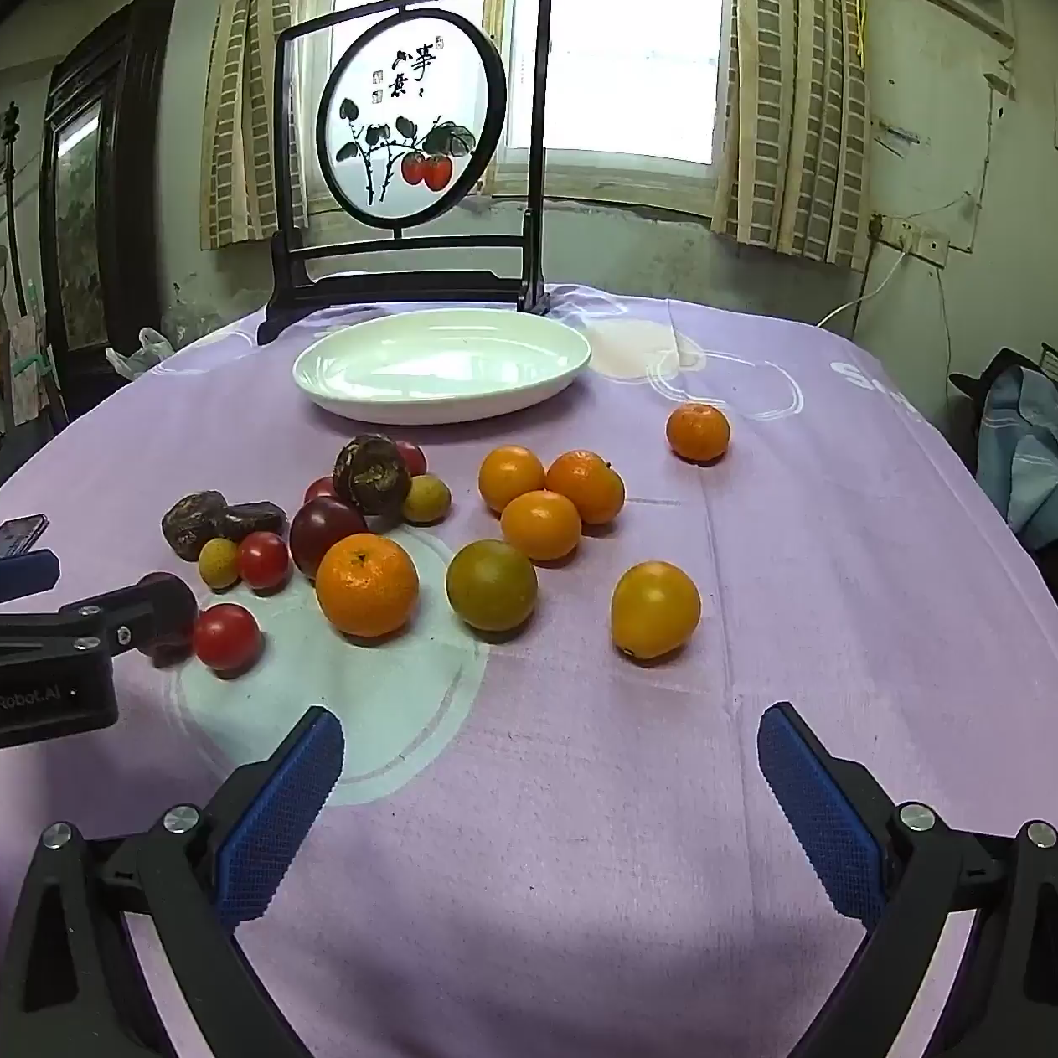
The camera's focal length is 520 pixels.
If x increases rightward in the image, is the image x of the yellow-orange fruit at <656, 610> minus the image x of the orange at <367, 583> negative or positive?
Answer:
positive
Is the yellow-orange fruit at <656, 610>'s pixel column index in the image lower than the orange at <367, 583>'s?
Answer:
no
